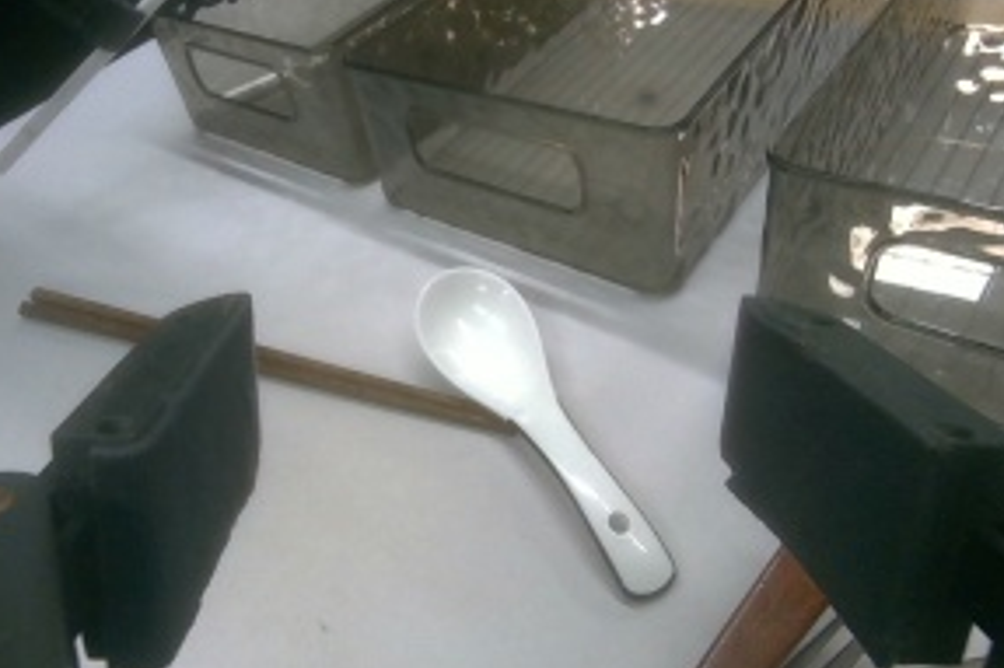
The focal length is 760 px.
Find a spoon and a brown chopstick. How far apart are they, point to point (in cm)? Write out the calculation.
Spoon: at (470, 323), depth ≈ 28.7 cm
Brown chopstick: at (50, 306), depth ≈ 35.9 cm
Gap across the image ≈ 19.4 cm
Depth gap = 35.9 - 28.7 = 7.2 cm
Distance = √(gap across the image² + depth gap²) = √(19.4² + 7.2²) = 20.7 cm
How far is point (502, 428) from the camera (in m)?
0.262
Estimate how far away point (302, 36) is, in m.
0.514
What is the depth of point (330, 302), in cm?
33.0
